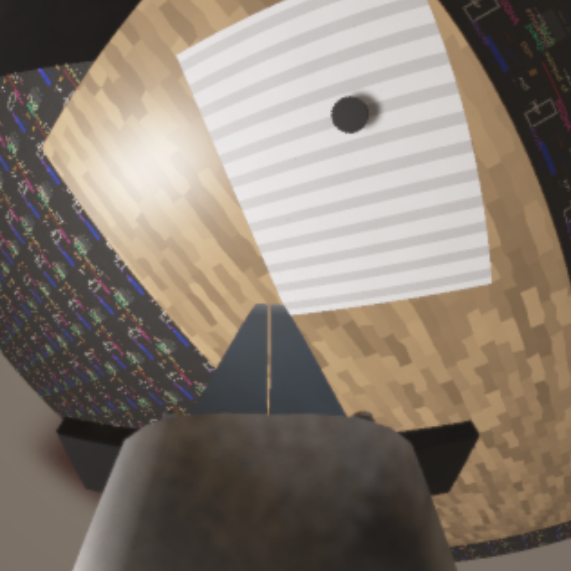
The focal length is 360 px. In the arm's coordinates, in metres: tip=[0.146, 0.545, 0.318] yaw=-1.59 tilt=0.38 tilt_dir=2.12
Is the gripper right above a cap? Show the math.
Cap: pixel (349, 114)
Going straight down, the gripper lands at: (354, 144)
Gap right in the picture ≈ -0.007 m
Gap up in the picture ≈ 0.036 m
Picture right, in the arm's axes = (cos(yaw), sin(yaw)) = (cos(-1.59), sin(-1.59)) = (-0.019, -1.000)
Picture up, in the arm's axes = (-sin(yaw), cos(yaw)) = (1.000, -0.019)
Move = gap right × picture right + gap up × picture up = -0.007 × (-0.019, -1.000) + 0.036 × (1.000, -0.019) = (0.036, 0.006) m
Target = tip + move = (0.146, 0.545) + (0.036, 0.006) = (0.182, 0.551) m
Length of the move = √(0.036² + 0.006²) = 0.036 m
Lined up (within 0.02 m)? 0.036 ≥ 0.02, so no
